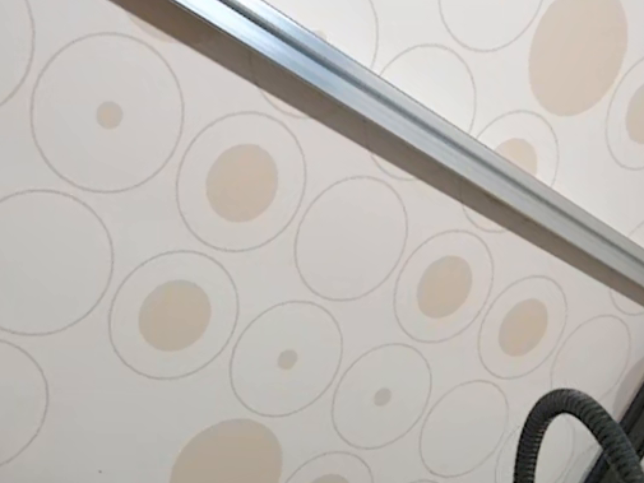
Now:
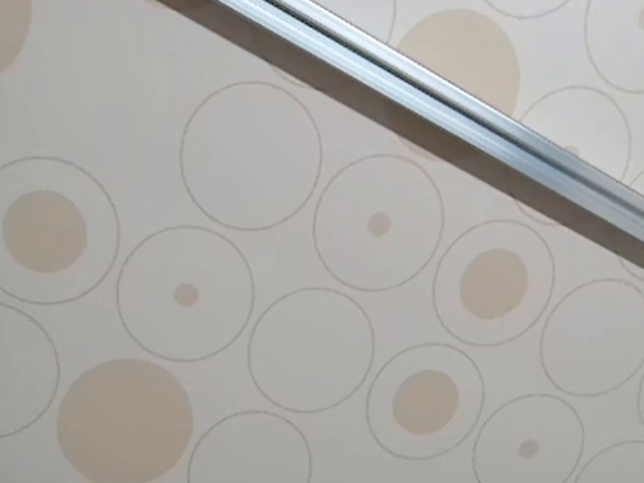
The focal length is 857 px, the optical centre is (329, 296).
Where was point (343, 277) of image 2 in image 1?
[70, 176]
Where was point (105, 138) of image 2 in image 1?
out of view
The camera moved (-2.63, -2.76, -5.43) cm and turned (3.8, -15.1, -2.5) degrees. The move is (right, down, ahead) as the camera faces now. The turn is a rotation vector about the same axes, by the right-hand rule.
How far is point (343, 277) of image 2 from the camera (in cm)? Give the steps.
In image 1: (70, 176)
Lens distortion: small, but non-square pixels can throw off triangulation
Depth by eye: about 68.0 cm
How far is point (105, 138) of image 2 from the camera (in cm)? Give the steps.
In image 1: out of view, so can't triangulate
Depth by eye: about 60.8 cm
